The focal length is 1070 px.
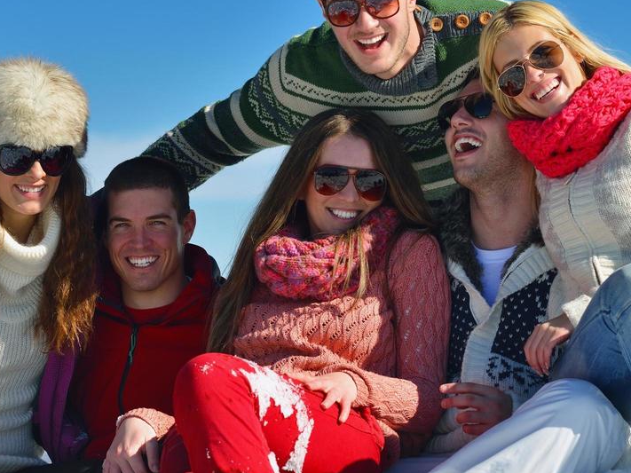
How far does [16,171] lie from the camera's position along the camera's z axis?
3.84m

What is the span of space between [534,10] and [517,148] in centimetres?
49

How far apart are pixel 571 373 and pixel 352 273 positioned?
2.76 feet

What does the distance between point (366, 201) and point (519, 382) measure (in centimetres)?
85

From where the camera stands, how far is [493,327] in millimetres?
3699

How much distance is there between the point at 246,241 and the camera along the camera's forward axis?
4.02 m

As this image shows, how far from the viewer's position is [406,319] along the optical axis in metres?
3.76

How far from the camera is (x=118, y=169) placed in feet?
14.1

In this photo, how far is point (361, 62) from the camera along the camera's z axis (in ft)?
14.2

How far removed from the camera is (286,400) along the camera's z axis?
3.19m

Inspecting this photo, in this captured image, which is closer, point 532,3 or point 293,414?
point 293,414

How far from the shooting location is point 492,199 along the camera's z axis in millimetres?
3961

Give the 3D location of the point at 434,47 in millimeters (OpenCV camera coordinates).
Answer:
(487, -775, 4389)

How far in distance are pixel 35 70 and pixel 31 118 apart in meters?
0.25

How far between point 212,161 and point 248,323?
1311mm

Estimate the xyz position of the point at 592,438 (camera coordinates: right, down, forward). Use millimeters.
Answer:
(788, 576, 3112)

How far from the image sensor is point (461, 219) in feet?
13.0

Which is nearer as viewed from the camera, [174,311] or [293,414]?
[293,414]

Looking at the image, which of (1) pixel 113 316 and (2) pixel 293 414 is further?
(1) pixel 113 316

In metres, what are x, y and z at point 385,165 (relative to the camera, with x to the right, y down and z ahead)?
(0.26, -0.27, 4.01)

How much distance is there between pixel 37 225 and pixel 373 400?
1.42m
